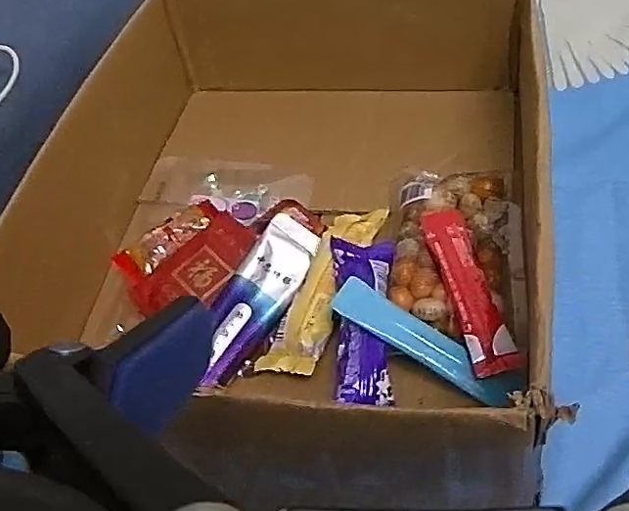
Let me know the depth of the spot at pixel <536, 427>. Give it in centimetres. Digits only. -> 26.0
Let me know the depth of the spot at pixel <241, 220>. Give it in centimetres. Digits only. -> 47.5
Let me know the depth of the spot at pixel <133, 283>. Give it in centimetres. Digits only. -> 44.0
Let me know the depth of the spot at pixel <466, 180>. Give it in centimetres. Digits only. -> 45.0
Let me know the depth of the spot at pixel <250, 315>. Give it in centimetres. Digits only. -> 41.0
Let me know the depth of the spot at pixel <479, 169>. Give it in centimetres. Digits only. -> 48.3
